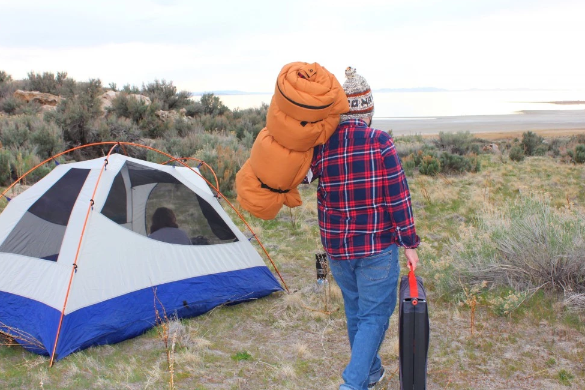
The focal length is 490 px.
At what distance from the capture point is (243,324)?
4437 mm

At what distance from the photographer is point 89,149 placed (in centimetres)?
1223

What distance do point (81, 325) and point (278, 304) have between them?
70.4 inches

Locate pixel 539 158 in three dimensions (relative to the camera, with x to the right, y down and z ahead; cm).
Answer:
(787, -116, 1580)

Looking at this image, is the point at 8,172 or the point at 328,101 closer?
the point at 328,101

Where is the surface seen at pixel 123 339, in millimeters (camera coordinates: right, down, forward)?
(-1384, 1184, 4039)

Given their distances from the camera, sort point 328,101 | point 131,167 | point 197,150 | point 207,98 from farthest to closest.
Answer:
point 207,98 > point 197,150 > point 131,167 > point 328,101

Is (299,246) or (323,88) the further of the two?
(299,246)

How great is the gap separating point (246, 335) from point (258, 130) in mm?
13039

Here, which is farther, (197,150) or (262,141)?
(197,150)

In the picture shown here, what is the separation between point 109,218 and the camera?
14.2 feet

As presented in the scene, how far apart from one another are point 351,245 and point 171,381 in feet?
3.58

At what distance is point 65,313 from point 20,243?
105 cm

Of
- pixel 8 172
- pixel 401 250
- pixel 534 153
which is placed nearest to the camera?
pixel 401 250

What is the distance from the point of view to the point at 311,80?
2413mm

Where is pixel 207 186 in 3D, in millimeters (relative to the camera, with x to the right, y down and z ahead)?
(-931, -95, 5392)

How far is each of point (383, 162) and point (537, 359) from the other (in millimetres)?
2123

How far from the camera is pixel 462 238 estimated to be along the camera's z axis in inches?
206

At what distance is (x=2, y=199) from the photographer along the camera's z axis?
26.9ft

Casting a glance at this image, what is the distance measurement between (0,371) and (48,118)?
1137 centimetres

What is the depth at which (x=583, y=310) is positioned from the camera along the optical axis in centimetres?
406

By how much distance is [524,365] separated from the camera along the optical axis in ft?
11.3

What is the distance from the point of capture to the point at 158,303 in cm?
424
